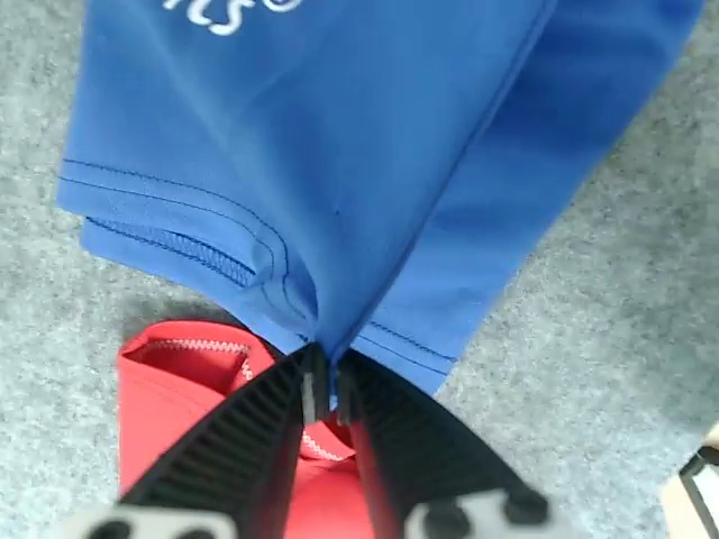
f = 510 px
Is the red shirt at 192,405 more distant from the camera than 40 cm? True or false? false
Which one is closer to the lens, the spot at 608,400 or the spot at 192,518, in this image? the spot at 192,518
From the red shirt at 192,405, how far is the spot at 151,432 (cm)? 2.4 cm
